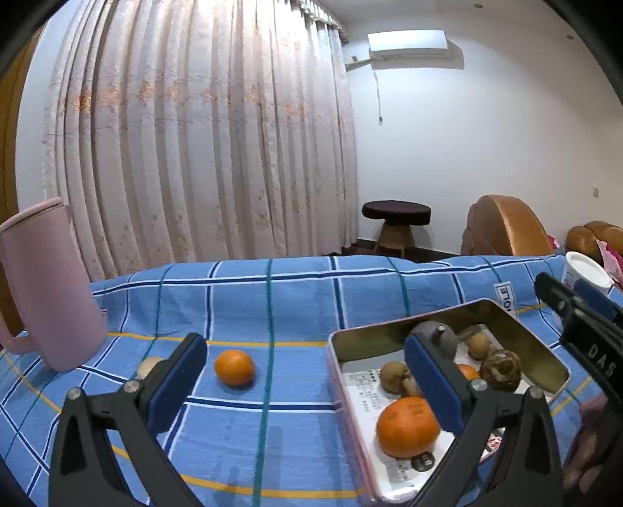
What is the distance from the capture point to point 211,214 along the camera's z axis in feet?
3.530

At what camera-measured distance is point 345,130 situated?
1.976 metres

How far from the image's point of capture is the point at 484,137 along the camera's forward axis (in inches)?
59.15

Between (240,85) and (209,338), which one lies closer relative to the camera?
(209,338)

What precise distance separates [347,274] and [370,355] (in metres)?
0.096

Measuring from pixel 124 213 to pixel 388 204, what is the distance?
1969 millimetres

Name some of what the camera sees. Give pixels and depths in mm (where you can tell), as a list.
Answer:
- brown wrinkled fruit (500, 369)
- pink jug (47, 289)
- rectangular metal tin (521, 329)
- small pale fruit (150, 366)
- cloth (273, 296): 270 mm

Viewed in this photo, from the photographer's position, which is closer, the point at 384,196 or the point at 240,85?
the point at 240,85

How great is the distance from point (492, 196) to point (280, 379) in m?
1.495

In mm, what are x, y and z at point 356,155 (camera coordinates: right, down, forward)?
(524, -1129, 2201)

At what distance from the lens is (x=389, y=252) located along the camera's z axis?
1.963 meters

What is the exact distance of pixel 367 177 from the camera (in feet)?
7.567

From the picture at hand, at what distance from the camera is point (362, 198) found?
2419 millimetres

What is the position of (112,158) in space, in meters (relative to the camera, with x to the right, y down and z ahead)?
(-0.709, -0.399, 0.597)

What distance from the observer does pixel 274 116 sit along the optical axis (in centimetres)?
122.5

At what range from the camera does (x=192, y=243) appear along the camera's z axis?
1.046 meters

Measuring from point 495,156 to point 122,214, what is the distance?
274.9cm

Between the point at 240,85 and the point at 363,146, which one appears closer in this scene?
the point at 240,85
